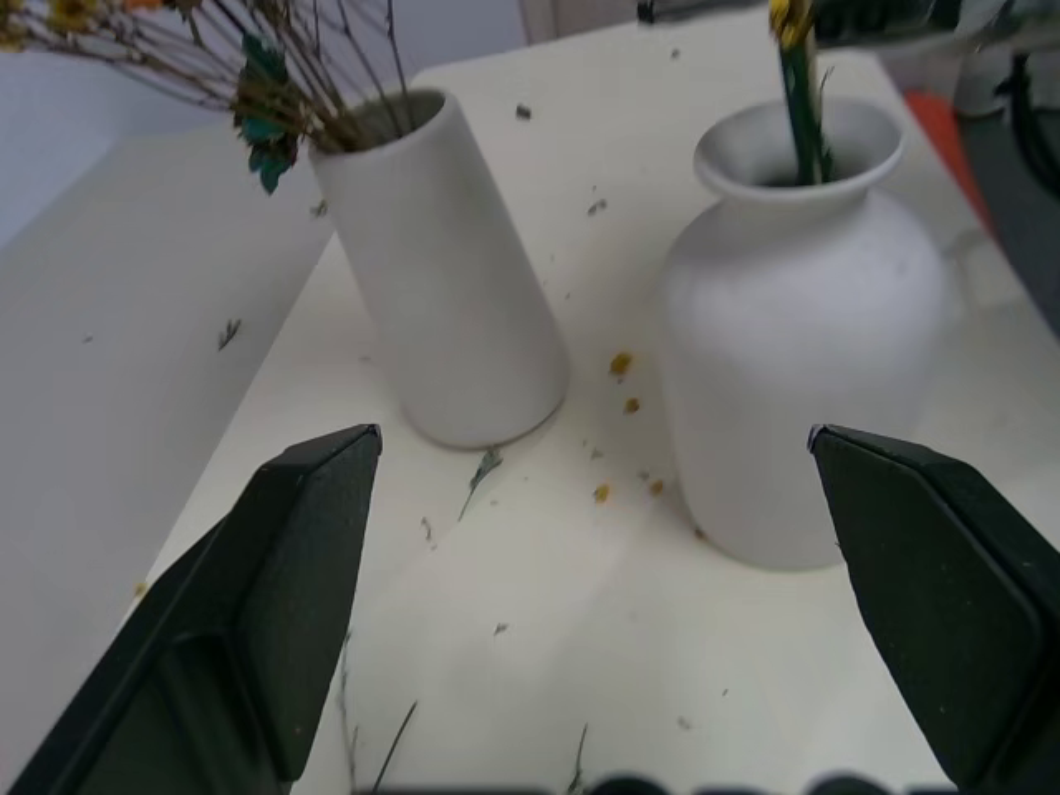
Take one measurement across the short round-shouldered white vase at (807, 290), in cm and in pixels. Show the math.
Real size ≈ 14.1 cm
Edge pixels: (740, 558), (855, 102)
Apparent size = √((855 - 740)² + (558 - 102)²) = 470 px
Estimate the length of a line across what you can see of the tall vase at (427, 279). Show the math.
Real size ≈ 6.4 cm
Edge pixels: (367, 306), (519, 240)
Apparent size = √((519 - 367)² + (306 - 240)²) = 166 px
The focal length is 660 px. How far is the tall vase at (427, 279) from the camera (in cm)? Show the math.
Distance from the camera = focal length × real size / apparent size = 660 × 6.4 / 166 = 25.4 cm
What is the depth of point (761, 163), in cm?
16.9
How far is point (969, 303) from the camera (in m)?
0.283
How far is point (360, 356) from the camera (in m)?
0.362
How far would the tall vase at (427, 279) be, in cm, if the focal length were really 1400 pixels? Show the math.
Distance from the camera = focal length × real size / apparent size = 1400 × 6.4 / 166 = 54.0 cm
